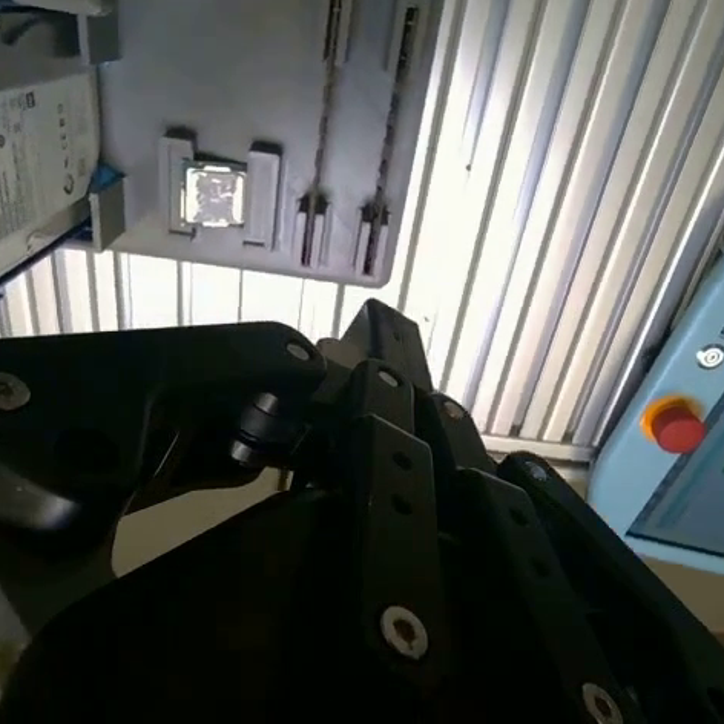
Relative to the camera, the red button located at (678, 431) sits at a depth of 371 mm.
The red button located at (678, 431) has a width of 31 mm.
